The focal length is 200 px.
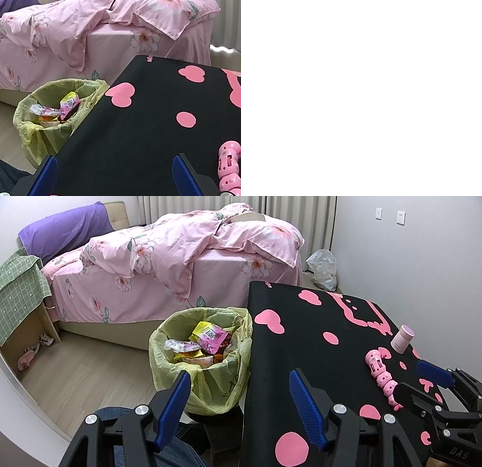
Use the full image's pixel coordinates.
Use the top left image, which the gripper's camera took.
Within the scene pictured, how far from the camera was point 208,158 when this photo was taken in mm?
280

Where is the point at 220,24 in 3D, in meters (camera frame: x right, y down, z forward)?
(1.151, -0.854, 1.980)

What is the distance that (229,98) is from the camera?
0.413 meters

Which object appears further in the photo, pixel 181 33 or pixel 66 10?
pixel 66 10

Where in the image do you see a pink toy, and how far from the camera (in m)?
(229, 167), 0.230 m

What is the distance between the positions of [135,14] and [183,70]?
251mm

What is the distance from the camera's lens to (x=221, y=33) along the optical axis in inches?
79.46

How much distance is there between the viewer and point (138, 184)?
0.250 meters

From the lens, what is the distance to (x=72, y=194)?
0.775ft

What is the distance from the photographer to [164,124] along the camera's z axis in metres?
0.350

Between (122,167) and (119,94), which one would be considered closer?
(122,167)

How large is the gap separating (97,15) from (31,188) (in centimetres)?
73.1

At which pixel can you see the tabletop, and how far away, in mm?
(146,148), 305 mm

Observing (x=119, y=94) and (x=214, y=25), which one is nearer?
(x=119, y=94)

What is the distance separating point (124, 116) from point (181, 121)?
10.8cm

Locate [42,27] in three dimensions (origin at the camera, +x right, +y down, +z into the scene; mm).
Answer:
(-298, -274, 691)

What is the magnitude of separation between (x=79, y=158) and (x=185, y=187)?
0.726 feet

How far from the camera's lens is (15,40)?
2.839 ft

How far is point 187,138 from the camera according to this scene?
0.317 m
